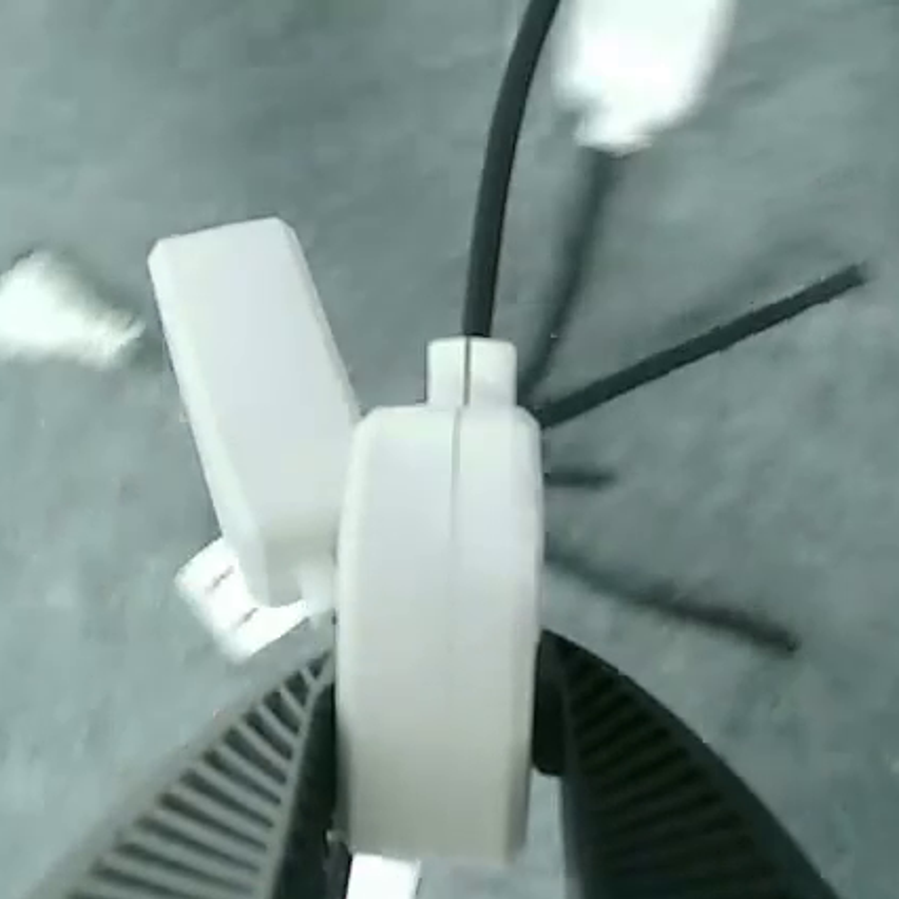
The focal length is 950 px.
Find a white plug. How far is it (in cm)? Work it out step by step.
Location: (636, 58)
Edge pixels: (558, 77), (710, 77)
Apparent size = 710 - 558 = 152 px
Actual size ≈ 3.2 cm
Distance = focal length · actual size / apparent size = 950 · 3.2 / 152 = 20.0 cm
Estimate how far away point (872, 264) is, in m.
0.211
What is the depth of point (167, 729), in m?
0.267
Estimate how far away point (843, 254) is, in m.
0.211
